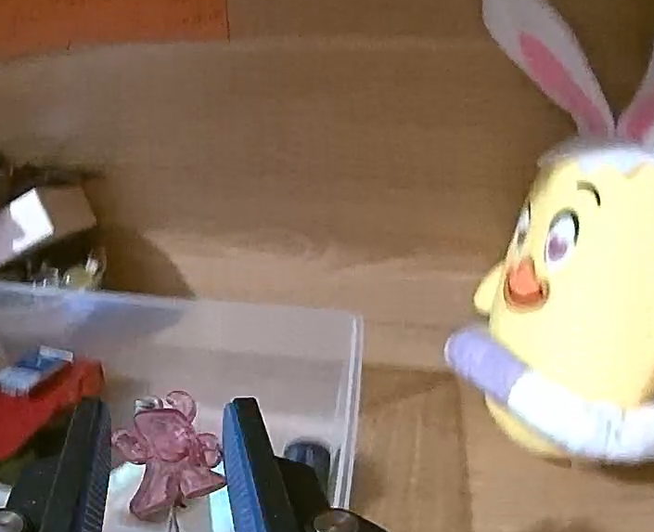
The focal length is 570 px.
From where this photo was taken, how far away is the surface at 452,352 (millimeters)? 329 mm.
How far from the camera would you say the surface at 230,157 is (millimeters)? 397 mm.
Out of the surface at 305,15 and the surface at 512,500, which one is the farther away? The surface at 305,15.
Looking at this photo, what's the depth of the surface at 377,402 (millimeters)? 367 mm.
